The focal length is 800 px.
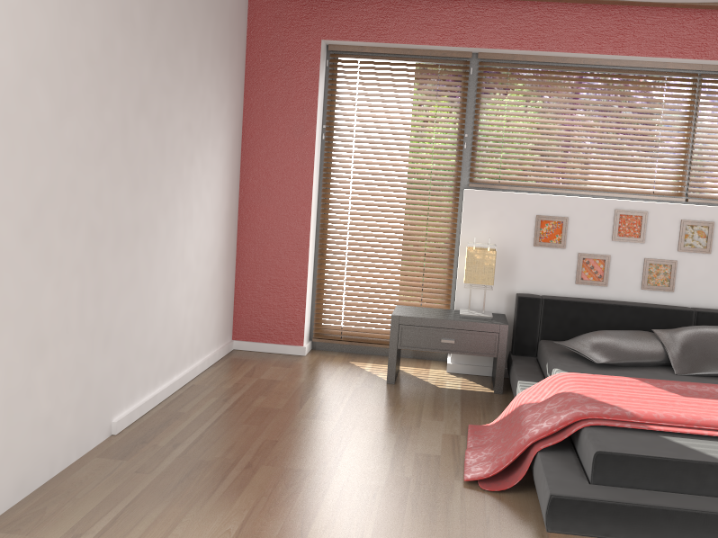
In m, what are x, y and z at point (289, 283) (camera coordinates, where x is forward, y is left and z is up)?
(5.41, 0.47, -0.10)

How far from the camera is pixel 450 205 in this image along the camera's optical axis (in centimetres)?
539

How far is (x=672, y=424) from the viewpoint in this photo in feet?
10.4

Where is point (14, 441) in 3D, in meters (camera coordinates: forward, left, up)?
(2.82, 1.21, -0.60)

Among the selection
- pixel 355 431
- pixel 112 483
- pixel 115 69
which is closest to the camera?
pixel 112 483

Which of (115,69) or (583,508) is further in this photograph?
(115,69)

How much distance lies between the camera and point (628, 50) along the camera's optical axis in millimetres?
4971

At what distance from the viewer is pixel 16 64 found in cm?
265

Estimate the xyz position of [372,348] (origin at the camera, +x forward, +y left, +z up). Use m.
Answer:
(5.60, -0.09, -0.56)

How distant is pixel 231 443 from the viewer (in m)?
3.63

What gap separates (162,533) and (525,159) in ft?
11.8

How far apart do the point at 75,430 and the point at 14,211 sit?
1.02 m

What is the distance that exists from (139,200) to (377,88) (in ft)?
7.22

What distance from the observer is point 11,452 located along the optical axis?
111 inches

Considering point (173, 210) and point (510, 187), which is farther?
point (510, 187)

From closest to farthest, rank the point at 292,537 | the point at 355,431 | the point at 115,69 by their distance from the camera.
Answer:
the point at 292,537 → the point at 115,69 → the point at 355,431

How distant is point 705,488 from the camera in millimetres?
2828

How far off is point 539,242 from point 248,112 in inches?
82.2

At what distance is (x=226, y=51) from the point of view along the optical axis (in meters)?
4.86

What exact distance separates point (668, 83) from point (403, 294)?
2.22 meters

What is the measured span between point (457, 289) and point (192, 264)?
1709mm

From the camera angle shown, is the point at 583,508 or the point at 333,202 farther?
the point at 333,202

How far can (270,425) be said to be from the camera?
3915 millimetres
